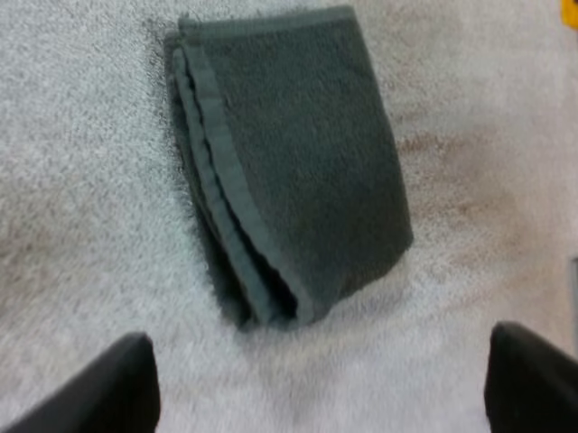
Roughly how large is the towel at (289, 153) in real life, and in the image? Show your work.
Real size ≈ 15.5 cm
Edges: (250, 20), (334, 304)
Size in pixels = √((334 − 250)² + (304 − 20)²) = 296 px
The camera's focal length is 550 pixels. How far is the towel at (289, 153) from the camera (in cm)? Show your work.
Distance from the camera = focal length × real size ÷ size in pixels = 550 × 15.5 ÷ 296 = 28.8 cm
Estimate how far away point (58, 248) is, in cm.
22.8
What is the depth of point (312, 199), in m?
0.29
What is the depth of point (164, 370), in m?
0.26
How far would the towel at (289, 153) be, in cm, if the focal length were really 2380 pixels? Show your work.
Distance from the camera = focal length × real size ÷ size in pixels = 2380 × 15.5 ÷ 296 = 124.6 cm
